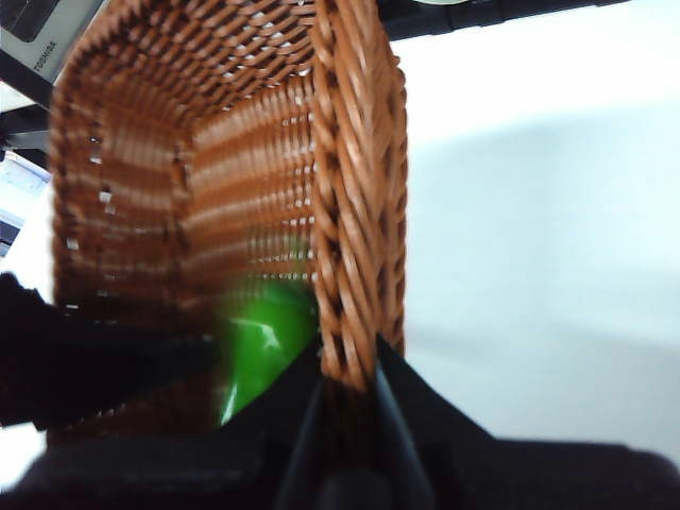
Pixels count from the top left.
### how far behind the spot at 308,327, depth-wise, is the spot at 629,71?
about 150 millimeters

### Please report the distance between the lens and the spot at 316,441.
about 102 millimeters

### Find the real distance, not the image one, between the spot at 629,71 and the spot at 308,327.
about 306 millimeters

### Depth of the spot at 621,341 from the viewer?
about 271 millimeters

